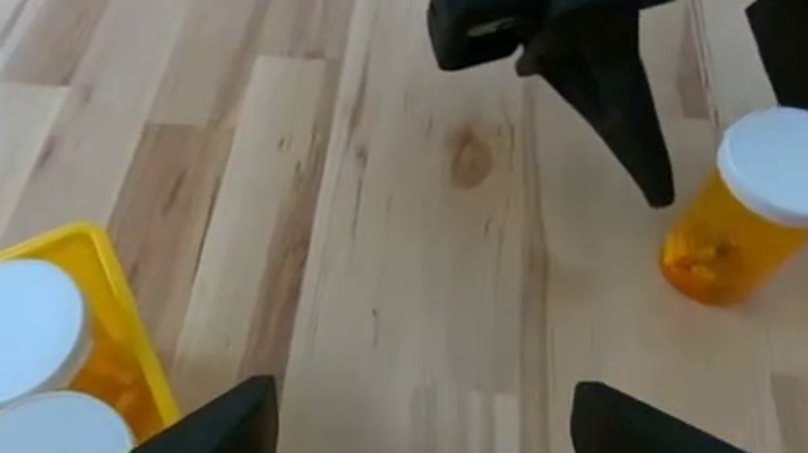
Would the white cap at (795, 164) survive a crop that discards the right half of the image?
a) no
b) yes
a
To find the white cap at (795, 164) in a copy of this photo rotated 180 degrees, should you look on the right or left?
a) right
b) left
b
